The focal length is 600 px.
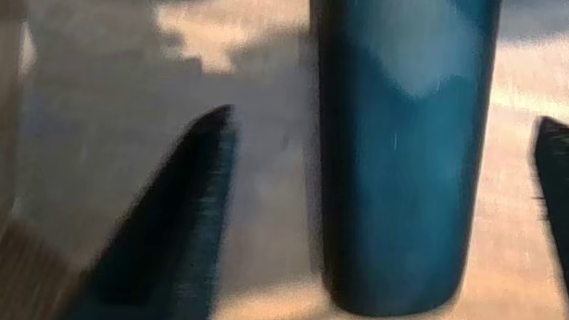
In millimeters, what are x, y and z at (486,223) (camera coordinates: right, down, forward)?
(69, 21, 201)

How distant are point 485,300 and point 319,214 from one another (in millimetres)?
74

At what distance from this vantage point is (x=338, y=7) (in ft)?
0.49

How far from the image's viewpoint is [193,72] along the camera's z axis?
0.17 metres

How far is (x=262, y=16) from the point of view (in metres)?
0.17

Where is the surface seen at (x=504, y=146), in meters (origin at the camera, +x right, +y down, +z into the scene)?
(0.070, -0.005, 0.187)

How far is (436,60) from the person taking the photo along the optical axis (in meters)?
0.15

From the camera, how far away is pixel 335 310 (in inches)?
7.73

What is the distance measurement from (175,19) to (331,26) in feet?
0.14

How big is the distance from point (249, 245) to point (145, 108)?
0.06 m

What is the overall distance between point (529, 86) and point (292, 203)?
8.2cm

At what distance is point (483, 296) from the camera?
216 millimetres

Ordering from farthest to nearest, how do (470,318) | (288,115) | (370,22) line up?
1. (470,318)
2. (288,115)
3. (370,22)

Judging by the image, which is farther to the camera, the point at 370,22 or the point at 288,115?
the point at 288,115

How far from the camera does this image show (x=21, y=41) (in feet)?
0.53

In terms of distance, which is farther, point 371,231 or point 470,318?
point 470,318

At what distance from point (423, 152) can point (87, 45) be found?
95 mm

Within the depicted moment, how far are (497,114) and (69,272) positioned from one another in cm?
14.2

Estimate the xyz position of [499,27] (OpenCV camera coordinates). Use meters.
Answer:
(0.062, -0.039, 0.169)

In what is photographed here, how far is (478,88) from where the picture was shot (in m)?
0.16

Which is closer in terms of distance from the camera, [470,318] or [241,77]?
[241,77]

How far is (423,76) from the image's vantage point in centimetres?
14.9

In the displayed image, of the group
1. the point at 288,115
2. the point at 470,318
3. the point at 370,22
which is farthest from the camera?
the point at 470,318
